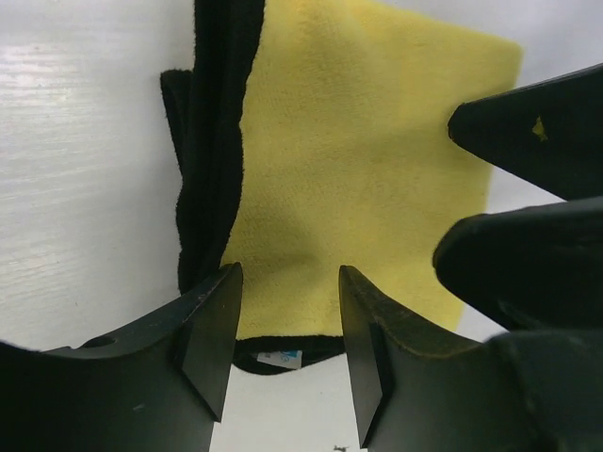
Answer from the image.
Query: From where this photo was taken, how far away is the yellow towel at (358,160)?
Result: 0.158 metres.
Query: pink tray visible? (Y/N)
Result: N.
